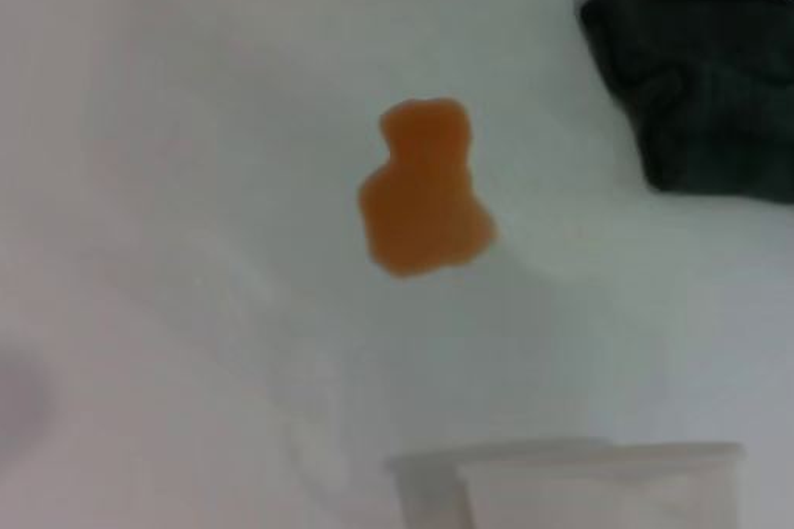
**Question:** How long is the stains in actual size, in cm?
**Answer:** 5.5 cm

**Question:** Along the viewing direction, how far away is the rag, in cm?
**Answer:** 32.3 cm

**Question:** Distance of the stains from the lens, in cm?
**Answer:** 29.1 cm

